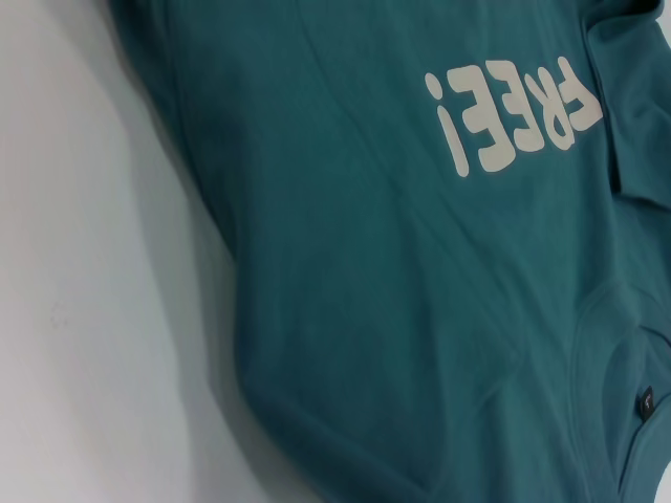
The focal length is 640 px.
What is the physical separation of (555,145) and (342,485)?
0.249 m

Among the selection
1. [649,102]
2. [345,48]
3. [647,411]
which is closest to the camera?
[345,48]

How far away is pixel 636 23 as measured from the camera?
472 mm

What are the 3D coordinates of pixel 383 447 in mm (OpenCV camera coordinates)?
(18, 63, 210)

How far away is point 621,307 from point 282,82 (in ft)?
0.765

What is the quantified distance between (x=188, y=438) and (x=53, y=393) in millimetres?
38

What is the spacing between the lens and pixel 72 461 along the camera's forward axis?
0.155 meters

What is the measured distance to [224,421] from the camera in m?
0.184

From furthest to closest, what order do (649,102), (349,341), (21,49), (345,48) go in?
(649,102) → (345,48) → (349,341) → (21,49)

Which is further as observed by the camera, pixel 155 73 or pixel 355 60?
pixel 355 60

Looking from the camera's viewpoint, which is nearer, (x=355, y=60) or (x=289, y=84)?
(x=289, y=84)

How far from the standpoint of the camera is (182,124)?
0.193m

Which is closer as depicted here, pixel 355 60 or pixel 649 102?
pixel 355 60

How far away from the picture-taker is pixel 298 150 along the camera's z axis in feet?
0.718

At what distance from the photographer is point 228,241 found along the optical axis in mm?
199

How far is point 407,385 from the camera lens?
224 millimetres

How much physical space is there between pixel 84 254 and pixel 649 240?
360mm

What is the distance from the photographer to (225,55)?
200mm

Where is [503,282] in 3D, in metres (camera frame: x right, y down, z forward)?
(0.078, 0.012, 0.285)

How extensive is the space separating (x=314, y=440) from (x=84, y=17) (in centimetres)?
14.4

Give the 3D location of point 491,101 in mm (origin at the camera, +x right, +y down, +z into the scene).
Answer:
(84, -80, 331)

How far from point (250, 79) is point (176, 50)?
24mm

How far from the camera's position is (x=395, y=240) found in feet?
0.799
